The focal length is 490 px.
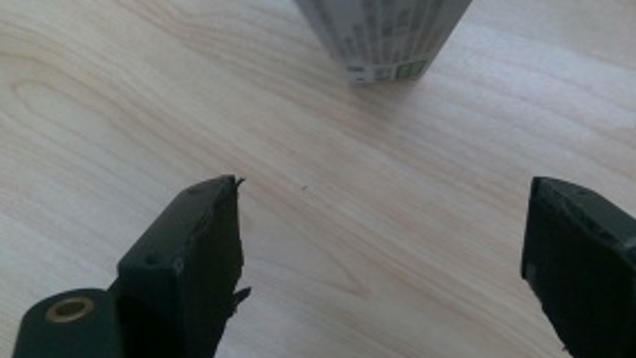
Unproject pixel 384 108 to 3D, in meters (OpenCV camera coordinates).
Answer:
(0.024, -0.025, 0.175)

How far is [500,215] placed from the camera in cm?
17.4

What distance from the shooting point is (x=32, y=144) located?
0.623ft

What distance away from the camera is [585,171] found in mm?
170

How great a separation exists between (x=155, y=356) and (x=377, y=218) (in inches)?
4.60

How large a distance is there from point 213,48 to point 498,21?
10.2 cm

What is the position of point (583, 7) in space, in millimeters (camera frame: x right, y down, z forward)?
(93, -60, 165)

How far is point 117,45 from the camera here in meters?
0.18

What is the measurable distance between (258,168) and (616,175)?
13.0 centimetres

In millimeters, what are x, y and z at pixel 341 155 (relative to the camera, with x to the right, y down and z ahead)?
(9, -9, 178)

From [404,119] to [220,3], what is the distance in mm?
78

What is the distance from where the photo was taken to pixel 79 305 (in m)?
0.07

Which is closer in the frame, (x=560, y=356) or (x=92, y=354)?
(x=92, y=354)

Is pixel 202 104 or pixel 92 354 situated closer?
pixel 92 354

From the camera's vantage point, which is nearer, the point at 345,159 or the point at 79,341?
the point at 79,341

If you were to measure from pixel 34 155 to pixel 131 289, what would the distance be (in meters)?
0.15

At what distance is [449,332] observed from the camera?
18.0cm

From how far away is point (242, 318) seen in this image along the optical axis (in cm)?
18.8

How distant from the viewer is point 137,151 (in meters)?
0.19

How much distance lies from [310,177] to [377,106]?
36mm

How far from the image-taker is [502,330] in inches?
7.01
